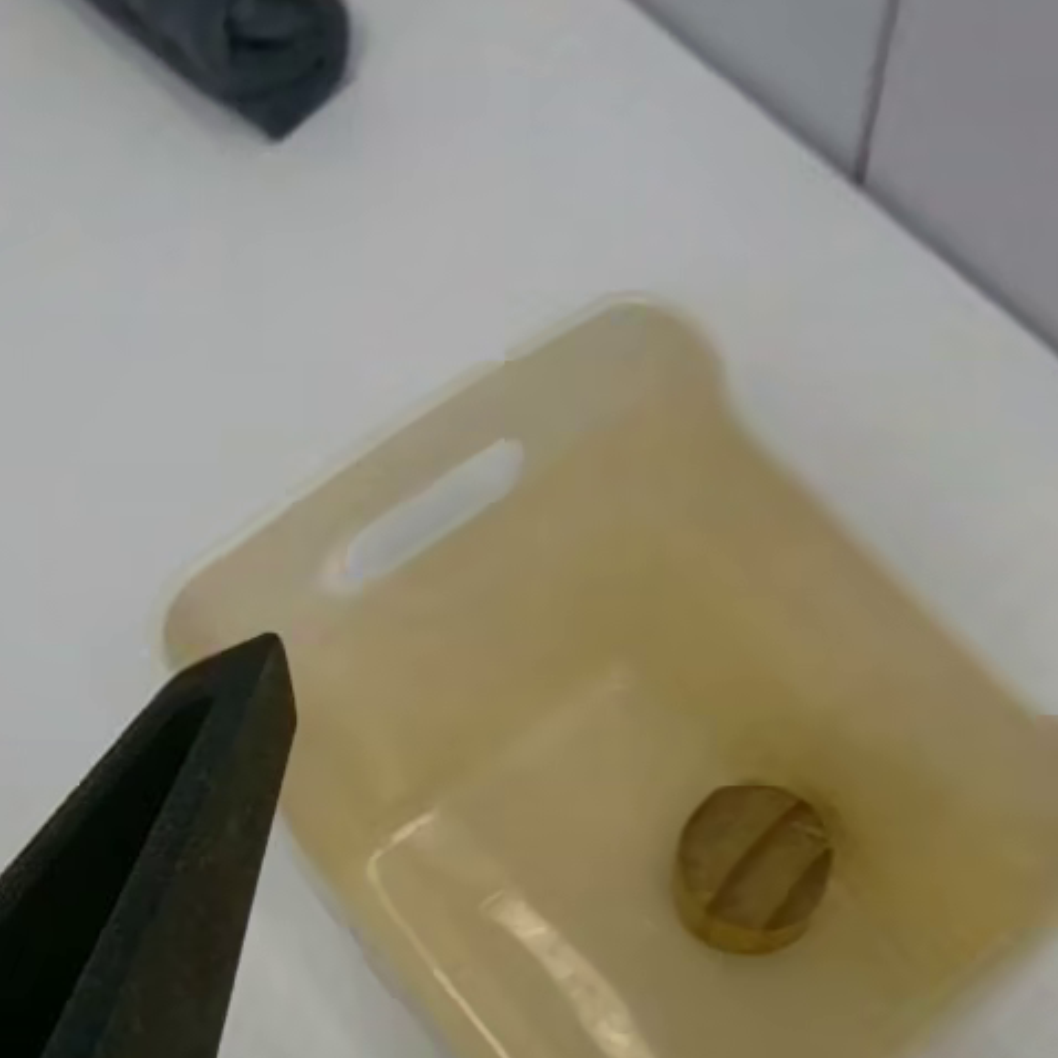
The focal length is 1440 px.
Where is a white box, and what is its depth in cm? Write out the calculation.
Pixel: (647, 691)
Opposite edges: (387, 971), (856, 543)
Apparent size = √((856 − 387)² + (971 − 543)²) = 635 px
Physical size ≈ 15.0 cm
Depth = focal length × physical size ÷ apparent size = 1440 × 15.0 ÷ 635 = 34.0 cm
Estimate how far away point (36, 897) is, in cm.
8.8
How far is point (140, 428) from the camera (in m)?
0.36
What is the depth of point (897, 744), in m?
0.33
